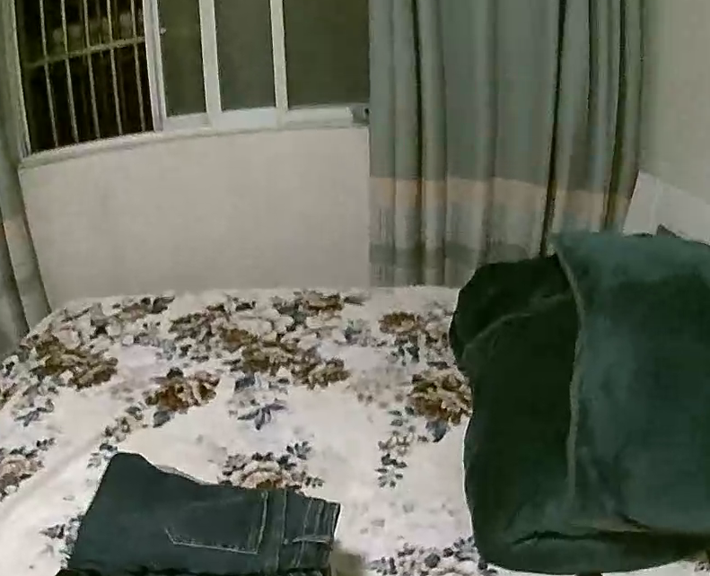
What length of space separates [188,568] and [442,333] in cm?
99.2

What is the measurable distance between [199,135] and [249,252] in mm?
452

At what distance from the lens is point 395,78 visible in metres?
1.572

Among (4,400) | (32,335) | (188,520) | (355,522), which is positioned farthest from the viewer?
(32,335)

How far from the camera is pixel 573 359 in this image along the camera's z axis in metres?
0.874

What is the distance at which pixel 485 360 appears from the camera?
1.007 metres

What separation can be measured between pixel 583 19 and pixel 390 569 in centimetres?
161.7

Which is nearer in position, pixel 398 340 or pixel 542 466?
pixel 542 466

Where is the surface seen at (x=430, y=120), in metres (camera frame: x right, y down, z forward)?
(0.230, -0.522, 1.634)

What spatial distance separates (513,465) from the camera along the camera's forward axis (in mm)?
792

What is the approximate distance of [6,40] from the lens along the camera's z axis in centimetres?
163.0

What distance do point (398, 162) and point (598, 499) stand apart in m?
1.218

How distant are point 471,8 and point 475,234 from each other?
743 mm

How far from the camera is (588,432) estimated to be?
749 mm

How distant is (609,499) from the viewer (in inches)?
27.06

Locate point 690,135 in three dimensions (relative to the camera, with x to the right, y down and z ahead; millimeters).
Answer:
(937, -484, 1318)

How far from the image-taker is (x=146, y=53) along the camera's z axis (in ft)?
5.877

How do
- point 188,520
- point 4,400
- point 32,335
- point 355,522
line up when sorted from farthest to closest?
point 32,335 > point 4,400 > point 355,522 > point 188,520

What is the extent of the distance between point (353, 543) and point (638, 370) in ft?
1.761

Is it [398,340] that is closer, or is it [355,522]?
[355,522]

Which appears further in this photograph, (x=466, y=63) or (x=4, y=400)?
(x=466, y=63)

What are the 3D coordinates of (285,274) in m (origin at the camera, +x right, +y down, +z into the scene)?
(-0.240, -0.051, 1.925)

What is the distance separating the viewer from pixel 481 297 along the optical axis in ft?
3.743
